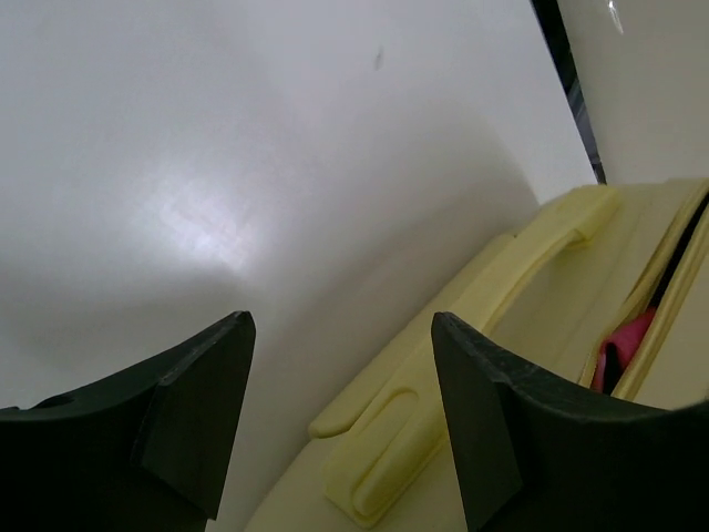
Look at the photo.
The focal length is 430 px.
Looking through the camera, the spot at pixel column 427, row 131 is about 257 millimetres away.
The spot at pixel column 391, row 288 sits 250 millimetres from the camera.
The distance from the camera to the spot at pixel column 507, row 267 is 224 millimetres.
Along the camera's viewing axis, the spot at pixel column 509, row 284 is 212 millimetres out.
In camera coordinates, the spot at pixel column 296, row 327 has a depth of 208 millimetres.
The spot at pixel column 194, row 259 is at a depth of 173 millimetres.
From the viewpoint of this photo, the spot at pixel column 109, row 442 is 65 millimetres away.
